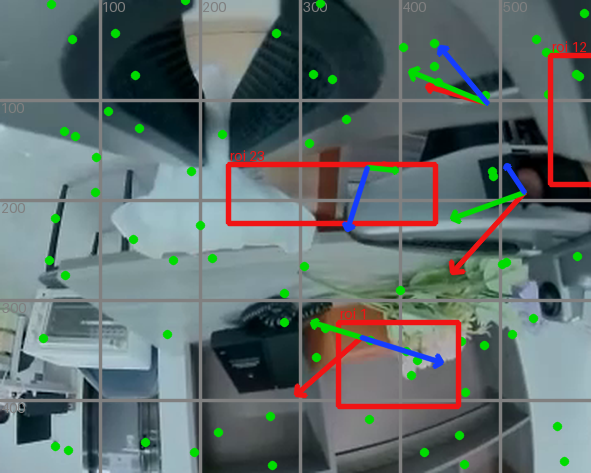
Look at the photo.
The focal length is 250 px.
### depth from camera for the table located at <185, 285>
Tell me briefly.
Depth: 21.2 centimeters.

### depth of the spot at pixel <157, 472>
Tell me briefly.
176.1 centimeters or so.

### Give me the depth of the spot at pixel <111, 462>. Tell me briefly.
Roughly 161.4 centimeters from the viewpoint.

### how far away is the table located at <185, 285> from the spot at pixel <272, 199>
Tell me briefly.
About 14.5 centimeters apart.

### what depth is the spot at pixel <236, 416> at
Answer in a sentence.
That's 45.4 centimeters.

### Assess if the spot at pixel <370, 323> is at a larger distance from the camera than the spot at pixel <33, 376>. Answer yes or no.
no

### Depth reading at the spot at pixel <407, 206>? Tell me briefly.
Close to 10.6 centimeters.

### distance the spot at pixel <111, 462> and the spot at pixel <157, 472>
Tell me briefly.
Around 63.7 centimeters.

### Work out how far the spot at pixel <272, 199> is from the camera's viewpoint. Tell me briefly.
11.8 centimeters.

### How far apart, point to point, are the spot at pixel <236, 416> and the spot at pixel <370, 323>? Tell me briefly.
roughly 37.4 centimeters

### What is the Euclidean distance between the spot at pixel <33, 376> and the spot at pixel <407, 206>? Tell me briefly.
~405.6 centimeters

